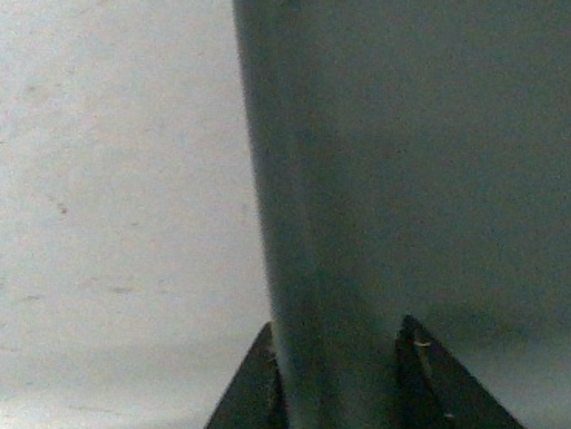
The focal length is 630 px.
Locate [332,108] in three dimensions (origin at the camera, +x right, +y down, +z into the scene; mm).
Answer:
(10, -23, 135)

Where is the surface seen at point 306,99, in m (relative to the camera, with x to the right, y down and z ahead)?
(0.004, -0.025, 0.136)

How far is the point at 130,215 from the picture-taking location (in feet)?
0.414

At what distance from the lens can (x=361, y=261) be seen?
11.3cm

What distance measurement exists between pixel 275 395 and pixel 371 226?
48 millimetres

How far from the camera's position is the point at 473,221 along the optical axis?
0.120 m

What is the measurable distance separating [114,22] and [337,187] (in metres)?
0.080

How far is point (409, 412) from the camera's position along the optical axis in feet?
0.286

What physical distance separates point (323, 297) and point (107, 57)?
8.7cm

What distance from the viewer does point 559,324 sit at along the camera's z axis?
107mm

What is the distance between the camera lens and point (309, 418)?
0.084 m

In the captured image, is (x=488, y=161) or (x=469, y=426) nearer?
(x=469, y=426)

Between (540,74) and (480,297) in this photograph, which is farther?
(540,74)

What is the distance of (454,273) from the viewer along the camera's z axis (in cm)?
11.3

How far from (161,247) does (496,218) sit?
0.065 m

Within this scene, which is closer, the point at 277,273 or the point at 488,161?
the point at 277,273

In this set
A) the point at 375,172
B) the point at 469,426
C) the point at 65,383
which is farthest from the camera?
the point at 375,172

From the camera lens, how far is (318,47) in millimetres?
145

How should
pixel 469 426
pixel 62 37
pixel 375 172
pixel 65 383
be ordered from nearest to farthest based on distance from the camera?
pixel 469 426, pixel 65 383, pixel 375 172, pixel 62 37

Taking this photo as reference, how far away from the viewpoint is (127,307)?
11.4 centimetres

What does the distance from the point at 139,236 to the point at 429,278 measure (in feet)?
0.185

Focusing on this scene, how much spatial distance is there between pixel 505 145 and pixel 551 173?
1.1 centimetres

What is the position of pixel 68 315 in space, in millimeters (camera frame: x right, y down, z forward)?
(-40, 18, 113)
